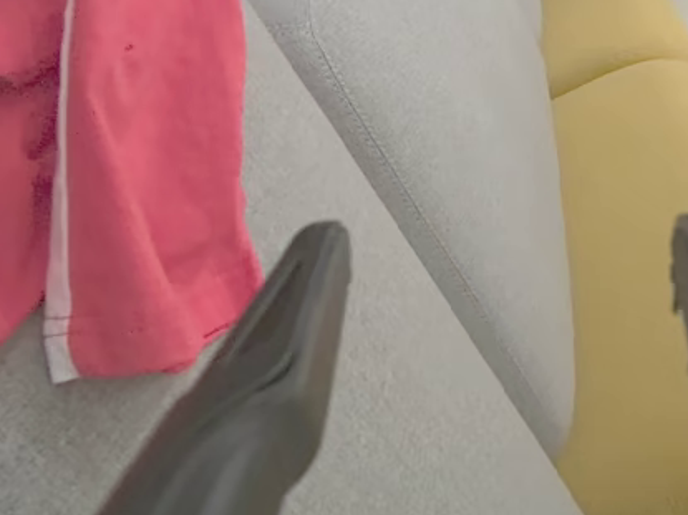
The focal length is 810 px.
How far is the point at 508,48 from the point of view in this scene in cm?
117.5

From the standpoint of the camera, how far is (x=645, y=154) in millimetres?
1308

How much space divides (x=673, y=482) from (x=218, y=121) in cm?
70.1

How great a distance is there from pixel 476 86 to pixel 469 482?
54.7 centimetres

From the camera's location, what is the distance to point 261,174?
1.248 ft

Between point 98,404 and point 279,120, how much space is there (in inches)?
8.24

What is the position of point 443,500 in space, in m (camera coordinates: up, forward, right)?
(-0.119, 0.409, 0.050)

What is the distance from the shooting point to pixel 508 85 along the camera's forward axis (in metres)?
1.046

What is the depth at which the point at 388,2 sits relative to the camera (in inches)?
30.05

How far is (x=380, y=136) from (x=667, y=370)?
18.70 inches

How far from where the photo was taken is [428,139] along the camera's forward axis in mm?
716

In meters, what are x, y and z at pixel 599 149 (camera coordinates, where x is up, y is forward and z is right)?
(0.193, 1.413, 0.460)

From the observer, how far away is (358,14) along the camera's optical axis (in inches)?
27.50

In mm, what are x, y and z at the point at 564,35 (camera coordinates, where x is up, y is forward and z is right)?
(555, 1937, 546)

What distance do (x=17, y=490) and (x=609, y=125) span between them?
1.403 meters

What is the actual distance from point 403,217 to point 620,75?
3.671 ft

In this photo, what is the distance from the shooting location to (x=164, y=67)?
0.270m

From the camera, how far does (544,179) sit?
1038 millimetres
